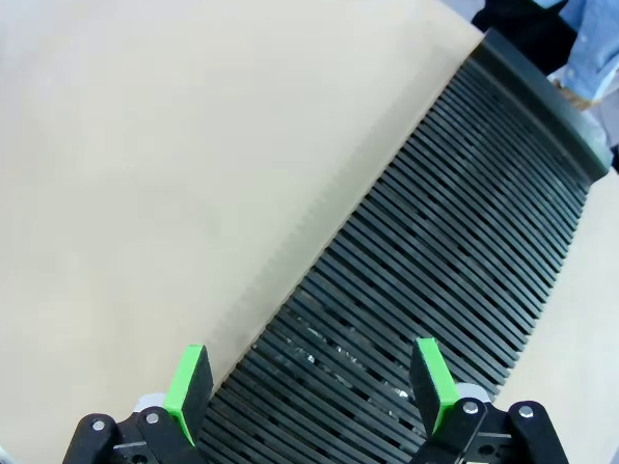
whats closer to the camera the spot at pixel (594, 230) or the spot at pixel (350, 276)
Answer in a sentence.
Answer: Of the two, the spot at pixel (594, 230) and the spot at pixel (350, 276), the one nearest the camera is the spot at pixel (350, 276).
What's the distance to the spot at pixel (194, 217) from the camera position? Answer in a sentence.
Answer: The z-distance from the camera to the spot at pixel (194, 217) is 25 cm.
Would you say the rack seen at (439, 267) lies more than 60 cm from where the camera is? Yes or no?
Answer: No
